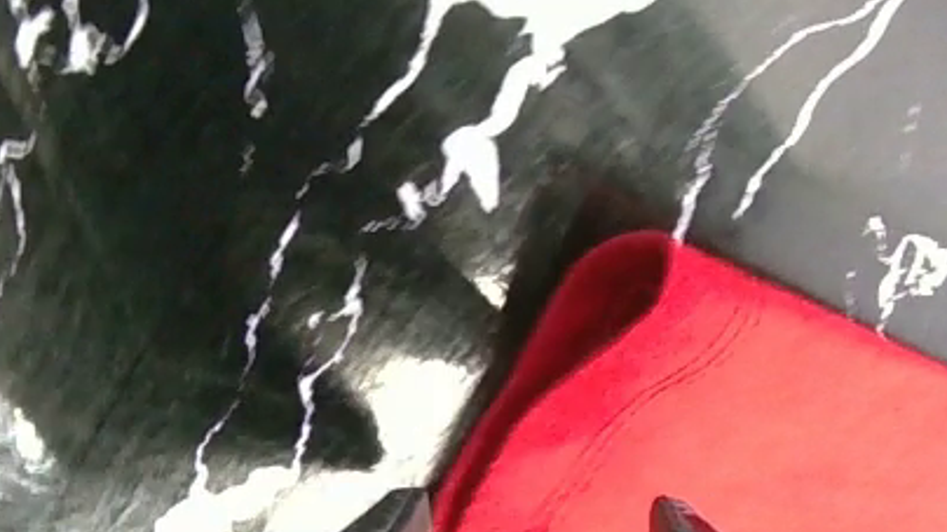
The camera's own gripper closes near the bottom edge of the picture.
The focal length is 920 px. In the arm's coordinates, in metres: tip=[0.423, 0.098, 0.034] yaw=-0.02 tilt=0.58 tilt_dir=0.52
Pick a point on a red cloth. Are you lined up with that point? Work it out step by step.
Red cloth: pixel (934, 512)
Spot straight below the gripper: (491, 460)
Gap right in the picture: about 0.132 m
Gap up in the picture: about -0.063 m
Picture right, in the arm's axes = (cos(yaw), sin(yaw)) = (cos(-0.02), sin(-0.02)) = (1.000, -0.020)
Picture up, in the arm's axes = (-sin(yaw), cos(yaw)) = (0.020, 1.000)
Move = gap right * picture right + gap up * picture up = 0.132 * (1.000, -0.020) + (-0.063) * (0.020, 1.000) = (0.131, -0.066) m
Goal = tip + move = (0.423, 0.098) + (0.131, -0.066) = (0.554, 0.032) m
Length of the move = sqrt(0.131^2 + (-0.066)^2) = 0.147 m
Lined up (within 0.02 m)? 0.147 >= 0.02, so no
